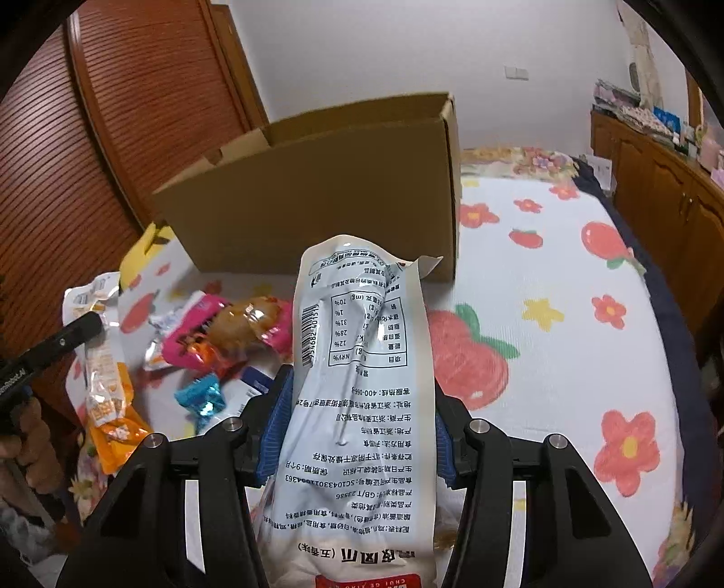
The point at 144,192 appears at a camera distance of 674 mm.
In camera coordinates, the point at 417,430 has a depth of 77 mm.
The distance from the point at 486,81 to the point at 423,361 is 2105 mm.
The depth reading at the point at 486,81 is 1292 mm.
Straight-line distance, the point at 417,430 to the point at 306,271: 83 mm.
